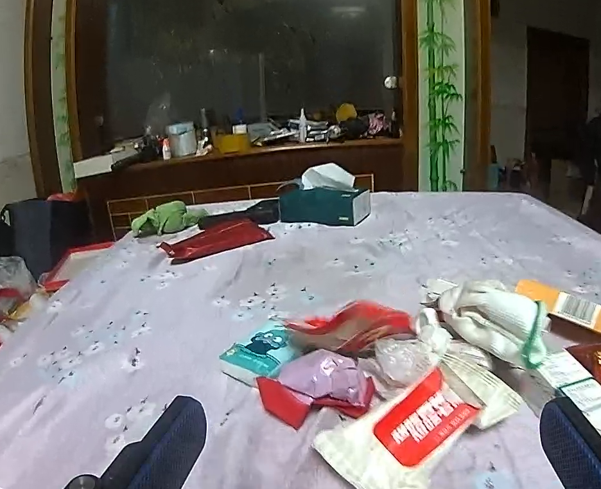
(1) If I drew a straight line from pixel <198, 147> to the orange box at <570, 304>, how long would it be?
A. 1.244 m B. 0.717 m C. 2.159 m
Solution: A
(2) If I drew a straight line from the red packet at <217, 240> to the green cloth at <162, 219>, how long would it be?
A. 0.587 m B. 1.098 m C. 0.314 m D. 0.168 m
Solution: D
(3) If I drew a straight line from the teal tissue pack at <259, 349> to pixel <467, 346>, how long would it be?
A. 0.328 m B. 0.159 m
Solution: B
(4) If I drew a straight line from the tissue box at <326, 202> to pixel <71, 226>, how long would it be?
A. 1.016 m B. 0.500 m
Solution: A
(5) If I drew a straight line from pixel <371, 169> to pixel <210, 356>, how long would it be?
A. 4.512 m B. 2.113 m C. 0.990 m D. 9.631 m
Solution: C
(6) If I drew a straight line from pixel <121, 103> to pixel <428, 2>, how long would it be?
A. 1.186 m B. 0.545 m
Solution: A
